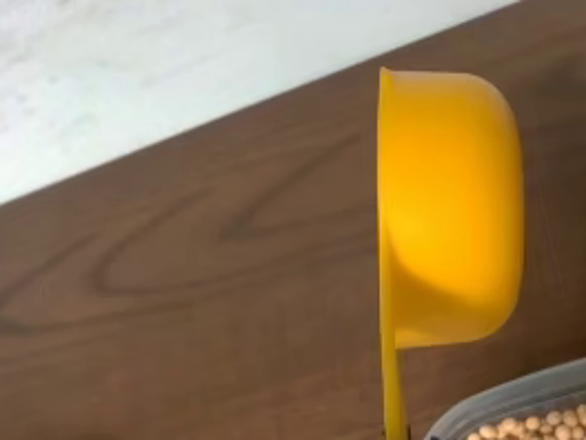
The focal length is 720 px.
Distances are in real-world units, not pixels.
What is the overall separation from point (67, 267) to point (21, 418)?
0.356ft

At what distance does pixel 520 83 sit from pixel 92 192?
320 millimetres

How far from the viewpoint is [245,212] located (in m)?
0.49

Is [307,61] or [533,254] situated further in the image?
[307,61]

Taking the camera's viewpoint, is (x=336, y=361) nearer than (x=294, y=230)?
Yes

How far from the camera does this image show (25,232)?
0.57m

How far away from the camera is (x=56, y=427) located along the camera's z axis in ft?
1.49

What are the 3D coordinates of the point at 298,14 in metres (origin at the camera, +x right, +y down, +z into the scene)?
(0.006, -0.134, 0.486)

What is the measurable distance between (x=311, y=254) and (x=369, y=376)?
0.09 metres

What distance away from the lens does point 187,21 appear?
0.48 meters

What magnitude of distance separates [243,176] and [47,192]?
17.0cm

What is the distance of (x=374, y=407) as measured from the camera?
14.70 inches

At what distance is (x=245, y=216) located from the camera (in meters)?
0.49

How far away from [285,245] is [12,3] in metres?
0.22

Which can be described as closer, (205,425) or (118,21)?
(205,425)

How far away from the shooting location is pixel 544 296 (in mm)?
365

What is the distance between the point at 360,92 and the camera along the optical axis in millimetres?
505

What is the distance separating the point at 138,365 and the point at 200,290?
59mm

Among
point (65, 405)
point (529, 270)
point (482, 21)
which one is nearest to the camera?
point (529, 270)

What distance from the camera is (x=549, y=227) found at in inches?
15.24

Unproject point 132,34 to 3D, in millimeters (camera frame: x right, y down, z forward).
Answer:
(-101, -118, 488)

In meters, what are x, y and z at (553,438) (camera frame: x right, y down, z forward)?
(0.103, 0.086, 0.269)

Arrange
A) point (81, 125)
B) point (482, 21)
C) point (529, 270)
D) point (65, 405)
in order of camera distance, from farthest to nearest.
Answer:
point (81, 125), point (482, 21), point (65, 405), point (529, 270)
